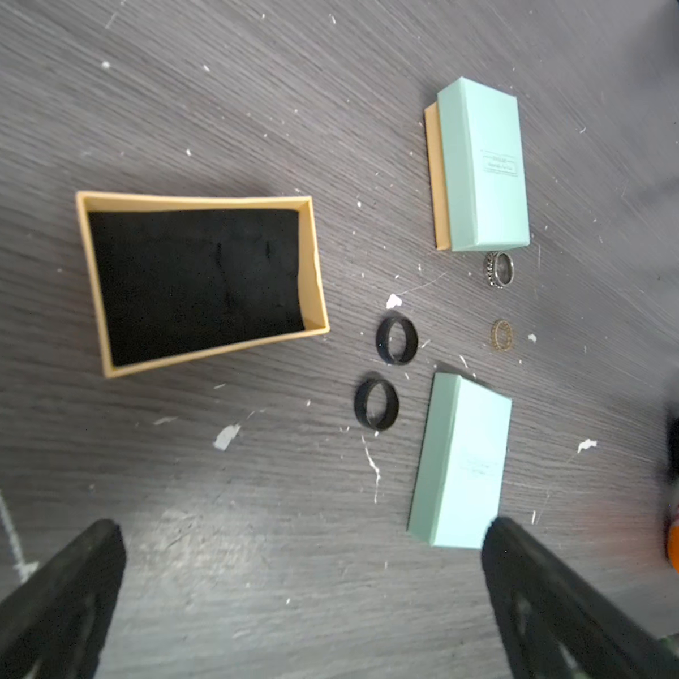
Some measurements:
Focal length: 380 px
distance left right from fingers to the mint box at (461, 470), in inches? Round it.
right: 3 in
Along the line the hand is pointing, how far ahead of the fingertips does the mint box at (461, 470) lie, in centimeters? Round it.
about 8 cm
